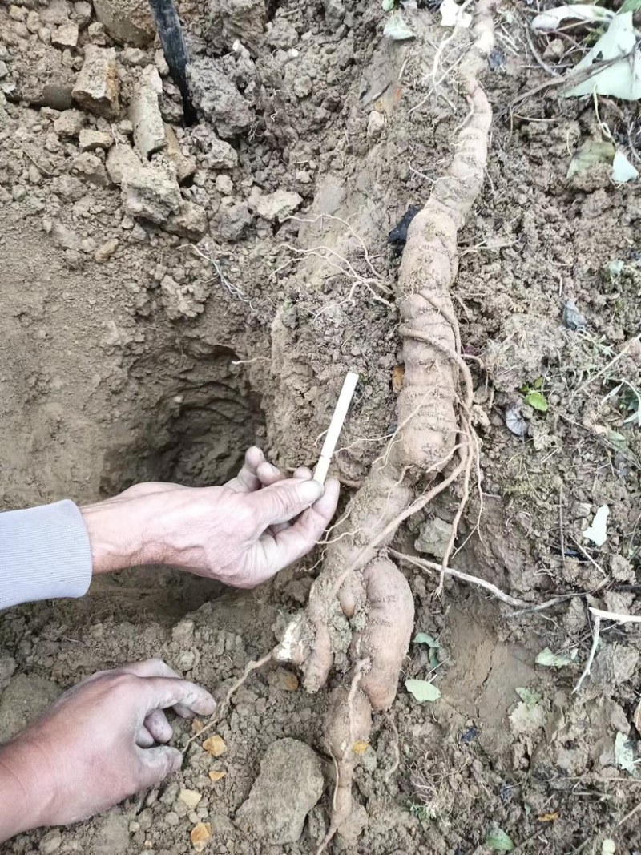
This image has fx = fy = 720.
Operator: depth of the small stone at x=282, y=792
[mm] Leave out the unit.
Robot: 496
